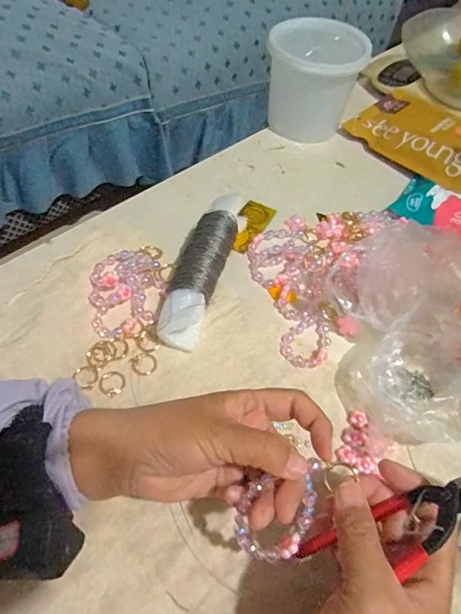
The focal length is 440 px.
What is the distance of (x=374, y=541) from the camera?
0.780 ft

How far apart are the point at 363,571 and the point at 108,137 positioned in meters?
0.986

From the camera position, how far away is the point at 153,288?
44.8 cm

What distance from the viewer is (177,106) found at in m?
1.019

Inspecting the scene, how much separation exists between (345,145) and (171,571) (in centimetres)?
55.4

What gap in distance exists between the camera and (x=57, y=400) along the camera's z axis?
28.6 centimetres

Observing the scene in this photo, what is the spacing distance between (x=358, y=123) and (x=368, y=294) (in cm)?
34.5

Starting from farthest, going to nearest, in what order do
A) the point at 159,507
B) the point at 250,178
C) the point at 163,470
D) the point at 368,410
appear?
the point at 250,178 > the point at 368,410 > the point at 159,507 > the point at 163,470

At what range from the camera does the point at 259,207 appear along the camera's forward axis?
1.738 ft

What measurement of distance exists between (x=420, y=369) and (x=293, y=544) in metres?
0.223

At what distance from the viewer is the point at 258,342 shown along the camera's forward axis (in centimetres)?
42.0

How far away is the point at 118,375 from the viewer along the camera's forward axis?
15.41 inches

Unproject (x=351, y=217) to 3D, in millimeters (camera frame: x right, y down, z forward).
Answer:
(141, -104, 512)

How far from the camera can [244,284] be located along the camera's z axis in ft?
1.509

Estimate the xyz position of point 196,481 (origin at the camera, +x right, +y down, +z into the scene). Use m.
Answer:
(-0.023, 0.117, 0.293)

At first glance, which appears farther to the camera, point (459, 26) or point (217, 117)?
point (217, 117)

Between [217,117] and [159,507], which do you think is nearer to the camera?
[159,507]

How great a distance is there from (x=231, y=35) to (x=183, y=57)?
140 mm

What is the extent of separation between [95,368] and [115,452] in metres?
0.138

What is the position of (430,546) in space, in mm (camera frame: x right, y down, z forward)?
(105, 125, 228)

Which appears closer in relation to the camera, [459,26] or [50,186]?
[459,26]

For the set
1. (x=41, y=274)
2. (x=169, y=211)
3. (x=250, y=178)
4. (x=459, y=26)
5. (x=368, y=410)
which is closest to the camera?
(x=368, y=410)

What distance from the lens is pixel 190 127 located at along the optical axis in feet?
3.522
